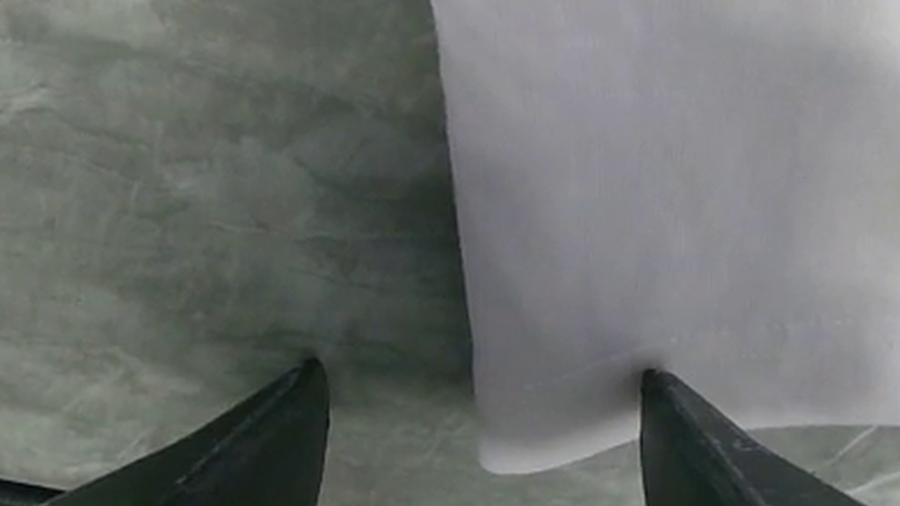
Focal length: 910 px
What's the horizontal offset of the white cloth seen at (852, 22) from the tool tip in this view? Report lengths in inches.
1.8 inches to the right.

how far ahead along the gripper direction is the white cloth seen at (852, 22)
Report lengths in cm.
1.4 centimetres.

